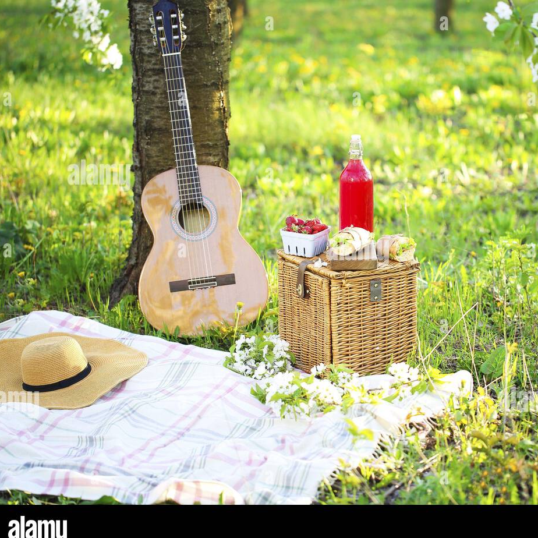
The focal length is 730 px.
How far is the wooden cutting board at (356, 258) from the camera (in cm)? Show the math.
Edge pixels: (328, 263), (376, 254)
Real size ≈ 21.6 cm
Size in the image = √((376 − 328)² + (263 − 254)²) = 49 px
Depth = focal length × real size ÷ size in the image = 730 × 21.6 ÷ 49 = 321.8 cm
